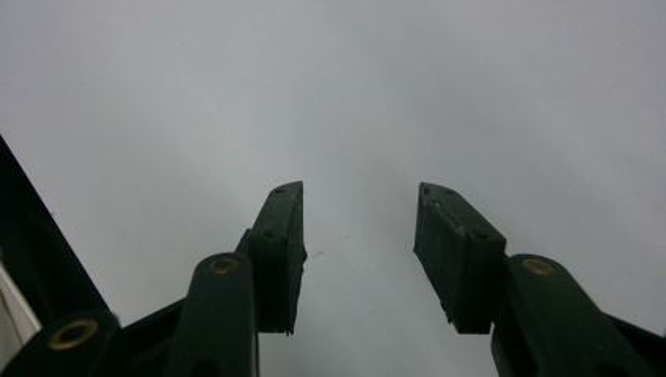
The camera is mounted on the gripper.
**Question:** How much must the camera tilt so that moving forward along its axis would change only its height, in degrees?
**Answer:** 9

